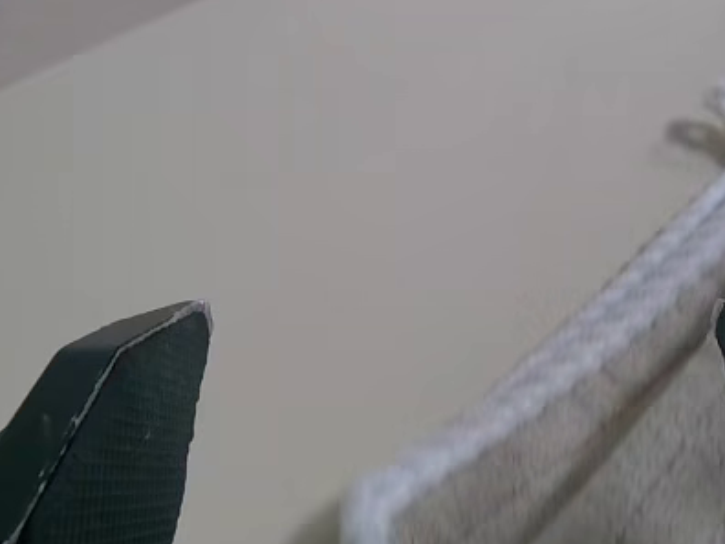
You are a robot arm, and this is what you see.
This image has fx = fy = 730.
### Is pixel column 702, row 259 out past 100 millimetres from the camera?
Yes.

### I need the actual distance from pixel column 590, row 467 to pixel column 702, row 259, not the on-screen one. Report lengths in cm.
7.7

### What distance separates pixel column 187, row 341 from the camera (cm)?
9.4

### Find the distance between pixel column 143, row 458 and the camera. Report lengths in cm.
7.8

